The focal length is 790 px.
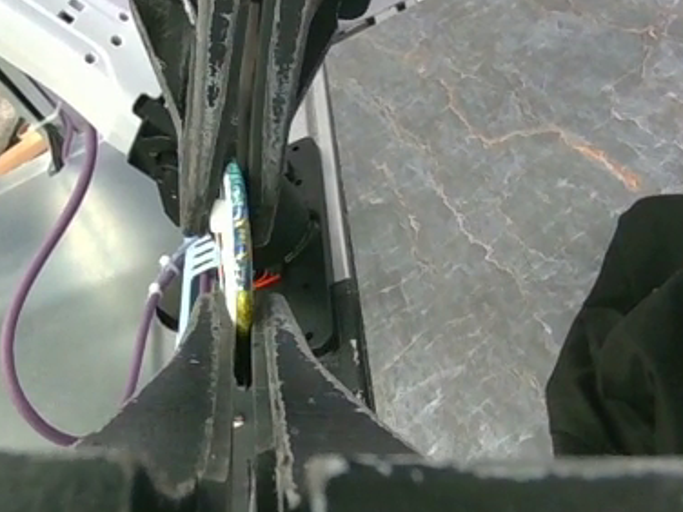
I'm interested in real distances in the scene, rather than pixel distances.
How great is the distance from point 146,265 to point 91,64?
0.215 metres

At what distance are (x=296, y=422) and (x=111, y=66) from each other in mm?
368

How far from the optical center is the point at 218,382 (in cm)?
9.8

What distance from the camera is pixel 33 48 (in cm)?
41.1

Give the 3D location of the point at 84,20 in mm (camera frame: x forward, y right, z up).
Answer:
(415, -142, 130)

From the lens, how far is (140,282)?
0.587m

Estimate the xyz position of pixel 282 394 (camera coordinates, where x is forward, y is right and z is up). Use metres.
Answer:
(0.095, -0.007, -0.017)

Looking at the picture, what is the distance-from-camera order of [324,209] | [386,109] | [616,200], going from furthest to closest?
[386,109] → [324,209] → [616,200]

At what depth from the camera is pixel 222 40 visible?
5.37 inches

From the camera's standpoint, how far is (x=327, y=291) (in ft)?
1.585

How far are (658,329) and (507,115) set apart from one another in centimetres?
23.4

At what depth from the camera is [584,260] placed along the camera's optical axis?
426 millimetres

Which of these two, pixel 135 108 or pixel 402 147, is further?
pixel 402 147

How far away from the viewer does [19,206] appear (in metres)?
0.762

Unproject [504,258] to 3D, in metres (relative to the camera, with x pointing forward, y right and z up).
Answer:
(0.450, 0.089, -0.001)

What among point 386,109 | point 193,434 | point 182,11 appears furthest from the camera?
point 386,109

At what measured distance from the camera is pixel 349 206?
53.9 centimetres

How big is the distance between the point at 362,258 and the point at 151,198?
0.238 metres

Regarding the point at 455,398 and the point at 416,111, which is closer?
the point at 455,398

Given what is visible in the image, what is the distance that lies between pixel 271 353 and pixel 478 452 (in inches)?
11.59

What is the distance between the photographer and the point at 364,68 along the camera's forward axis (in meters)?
0.640

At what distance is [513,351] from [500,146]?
0.153m

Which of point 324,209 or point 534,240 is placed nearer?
point 534,240
